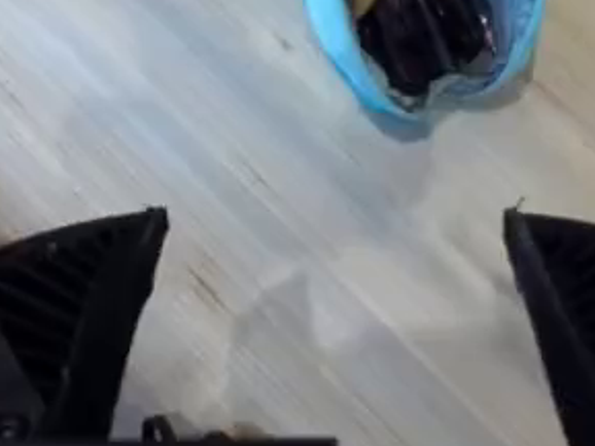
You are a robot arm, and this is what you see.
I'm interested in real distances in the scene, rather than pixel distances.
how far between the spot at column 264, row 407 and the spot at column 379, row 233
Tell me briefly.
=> Estimated: 110 millimetres.
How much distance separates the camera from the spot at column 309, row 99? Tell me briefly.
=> Around 411 millimetres.
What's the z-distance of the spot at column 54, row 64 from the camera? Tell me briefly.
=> Roughly 426 millimetres.
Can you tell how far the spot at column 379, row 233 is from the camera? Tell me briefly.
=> Around 405 millimetres.
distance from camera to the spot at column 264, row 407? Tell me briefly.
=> Looks like 407 millimetres.
